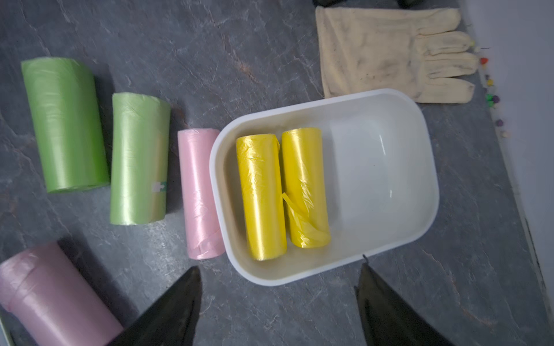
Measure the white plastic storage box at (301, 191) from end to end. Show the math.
Physical size: about 24.1 cm
Edges: (216, 208), (434, 165)
Apparent size = sqrt((434 - 216)^2 + (208 - 165)^2) = 222 px
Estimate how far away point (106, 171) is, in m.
0.215
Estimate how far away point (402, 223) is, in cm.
24.8
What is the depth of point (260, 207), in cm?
20.6
